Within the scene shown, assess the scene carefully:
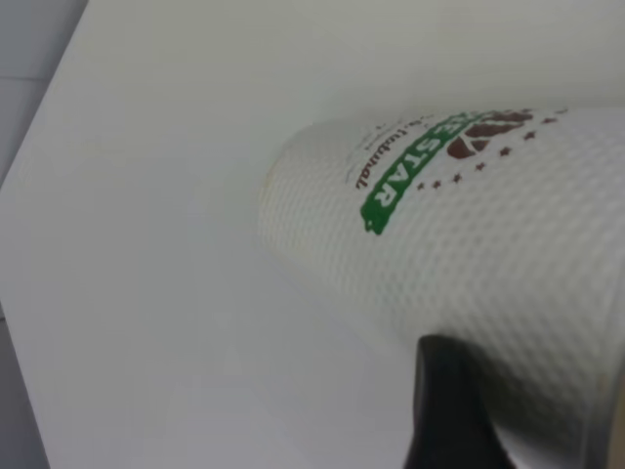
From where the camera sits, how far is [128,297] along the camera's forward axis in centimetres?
36.8

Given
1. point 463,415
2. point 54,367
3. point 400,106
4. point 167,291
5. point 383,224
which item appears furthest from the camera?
point 54,367

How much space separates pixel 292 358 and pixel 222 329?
5.1 cm

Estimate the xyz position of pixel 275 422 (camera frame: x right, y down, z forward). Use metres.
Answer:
(-0.021, 0.087, 0.288)

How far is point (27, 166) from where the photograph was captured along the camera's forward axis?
44.6 cm

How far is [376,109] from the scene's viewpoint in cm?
23.0

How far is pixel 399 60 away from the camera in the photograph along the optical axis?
0.723 feet

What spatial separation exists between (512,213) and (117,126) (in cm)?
29.3

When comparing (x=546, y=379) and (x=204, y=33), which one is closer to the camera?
(x=546, y=379)

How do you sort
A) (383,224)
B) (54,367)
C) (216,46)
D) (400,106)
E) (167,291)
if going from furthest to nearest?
(54,367) → (167,291) → (216,46) → (400,106) → (383,224)

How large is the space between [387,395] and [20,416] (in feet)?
1.75

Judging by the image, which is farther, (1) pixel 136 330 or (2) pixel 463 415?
(1) pixel 136 330

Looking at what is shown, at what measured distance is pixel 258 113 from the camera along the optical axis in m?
0.27

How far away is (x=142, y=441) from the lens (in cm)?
37.3

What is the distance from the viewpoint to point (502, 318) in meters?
0.11

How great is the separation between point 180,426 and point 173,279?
85 millimetres

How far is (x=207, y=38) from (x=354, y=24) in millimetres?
92

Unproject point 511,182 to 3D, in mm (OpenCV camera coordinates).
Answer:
(38, -12, 120)

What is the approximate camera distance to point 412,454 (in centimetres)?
8.4

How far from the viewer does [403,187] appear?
0.14 m

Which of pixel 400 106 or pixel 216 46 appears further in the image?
pixel 216 46

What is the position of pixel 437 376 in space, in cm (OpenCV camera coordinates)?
(2.1, 2.4, 10.6)

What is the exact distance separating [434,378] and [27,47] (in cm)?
39.8
